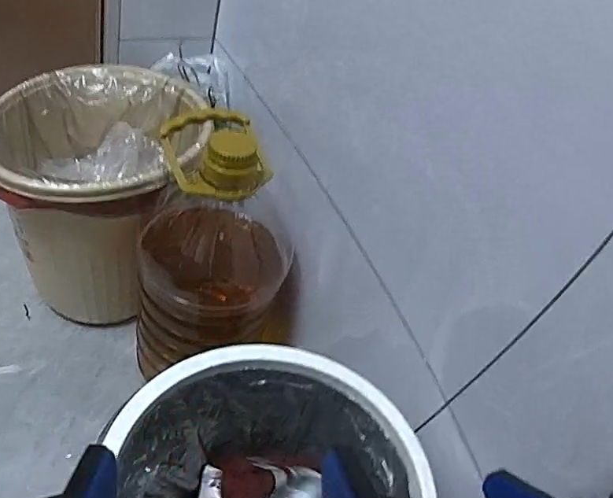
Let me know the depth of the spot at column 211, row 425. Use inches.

15.6 inches.

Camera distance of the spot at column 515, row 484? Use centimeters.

18.9 centimeters.

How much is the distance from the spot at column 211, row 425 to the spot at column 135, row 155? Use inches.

12.5 inches.

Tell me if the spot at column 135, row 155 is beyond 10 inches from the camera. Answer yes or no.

Yes.

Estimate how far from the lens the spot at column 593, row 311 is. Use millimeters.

225 millimeters.

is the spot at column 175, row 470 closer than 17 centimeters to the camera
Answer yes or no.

No.

